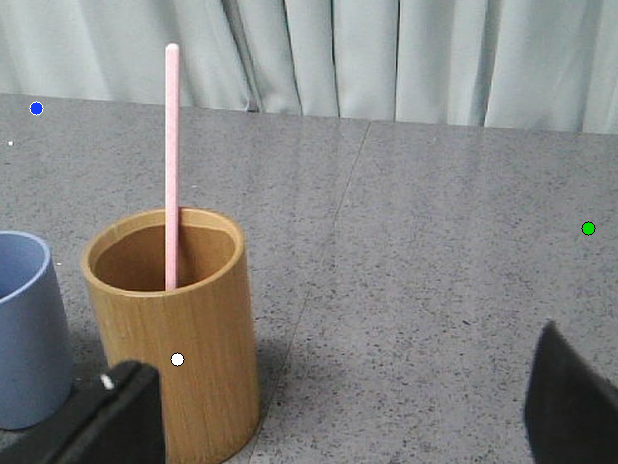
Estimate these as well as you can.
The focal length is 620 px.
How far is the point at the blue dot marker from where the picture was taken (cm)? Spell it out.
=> eighty-three centimetres
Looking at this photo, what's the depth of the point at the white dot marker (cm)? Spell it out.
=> thirty-one centimetres
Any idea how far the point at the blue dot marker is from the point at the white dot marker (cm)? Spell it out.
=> sixty-four centimetres
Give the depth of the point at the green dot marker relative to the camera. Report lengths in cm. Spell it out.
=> fifty-six centimetres
